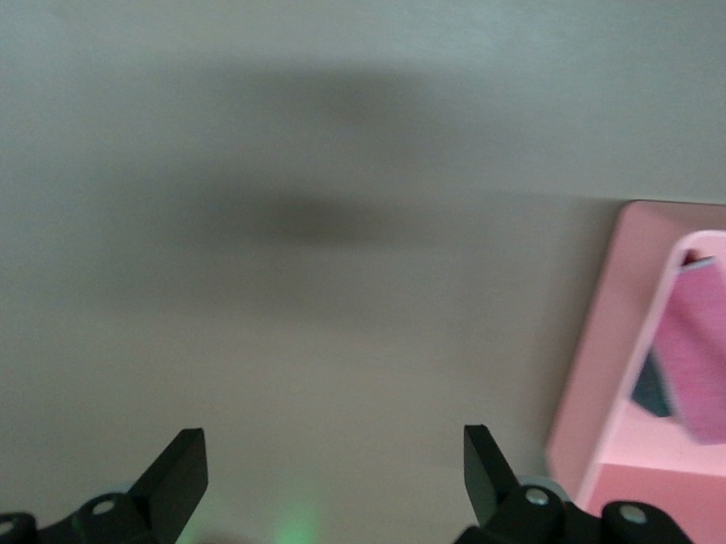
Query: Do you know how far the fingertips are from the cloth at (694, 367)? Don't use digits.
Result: thirty-five centimetres
